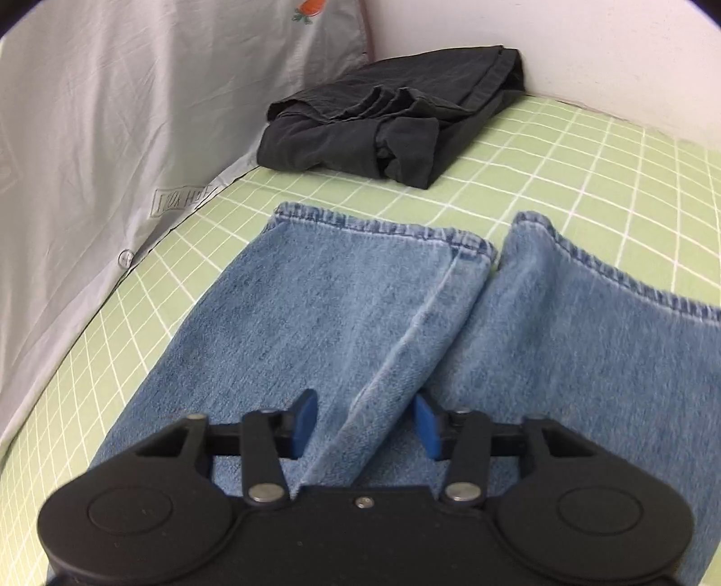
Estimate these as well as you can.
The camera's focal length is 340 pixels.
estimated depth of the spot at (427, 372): 5.5 inches.
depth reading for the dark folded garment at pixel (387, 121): 10.2 inches.
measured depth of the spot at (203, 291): 10.9 inches.
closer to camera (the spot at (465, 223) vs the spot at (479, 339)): The spot at (479, 339).
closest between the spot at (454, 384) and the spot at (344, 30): The spot at (454, 384).
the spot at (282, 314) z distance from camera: 7.6 inches.
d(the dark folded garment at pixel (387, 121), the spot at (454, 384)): 9.1 inches.
